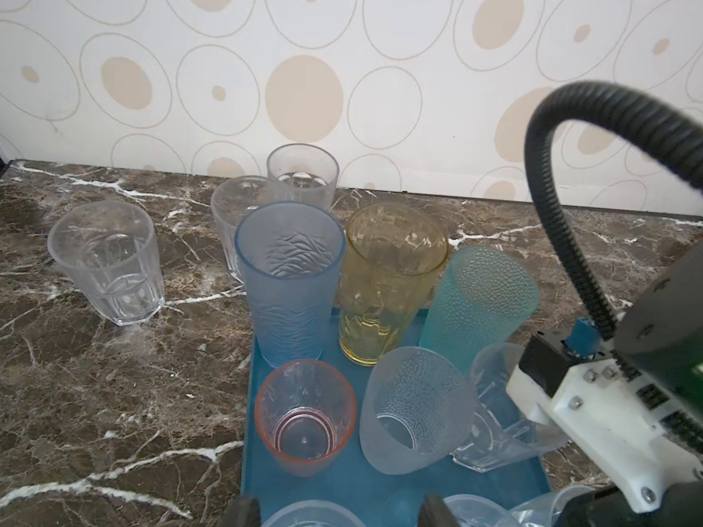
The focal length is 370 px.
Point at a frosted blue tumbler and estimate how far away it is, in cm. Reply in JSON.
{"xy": [287, 236], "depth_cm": 30.7}
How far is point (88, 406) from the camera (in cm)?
32.8
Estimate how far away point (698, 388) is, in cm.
10.2
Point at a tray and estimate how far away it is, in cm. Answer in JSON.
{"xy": [381, 498], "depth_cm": 31.2}
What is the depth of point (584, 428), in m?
0.19
